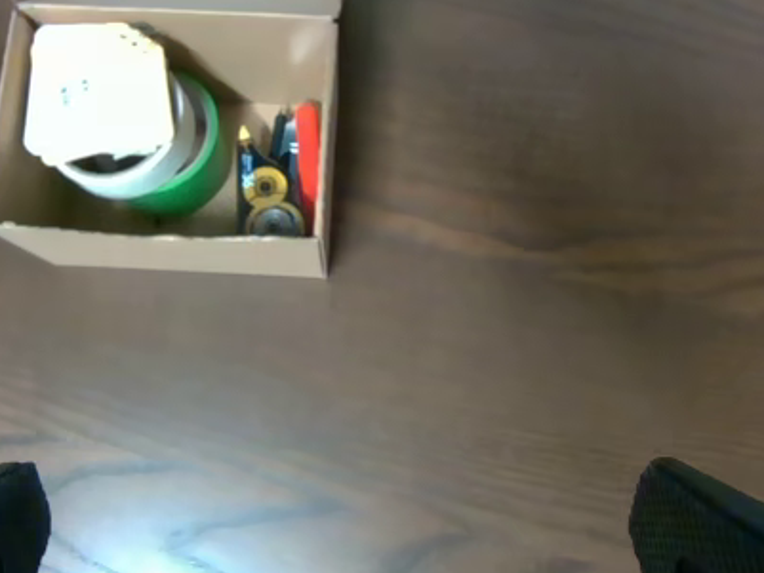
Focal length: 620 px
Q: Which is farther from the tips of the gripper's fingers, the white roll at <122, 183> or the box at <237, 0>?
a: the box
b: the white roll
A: a: the box
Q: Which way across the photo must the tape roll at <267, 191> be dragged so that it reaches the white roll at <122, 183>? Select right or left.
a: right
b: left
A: b: left
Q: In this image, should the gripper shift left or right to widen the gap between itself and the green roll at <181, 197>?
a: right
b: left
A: a: right
